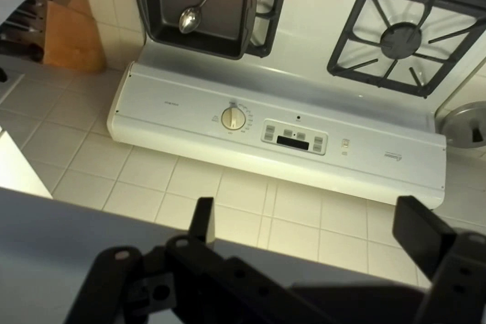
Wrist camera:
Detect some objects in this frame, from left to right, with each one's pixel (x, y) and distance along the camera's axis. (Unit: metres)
- wooden knife block: [72, 41]; 0.739 m
- metal spoon: [190, 19]; 0.731 m
- black baking pan: [225, 30]; 0.756 m

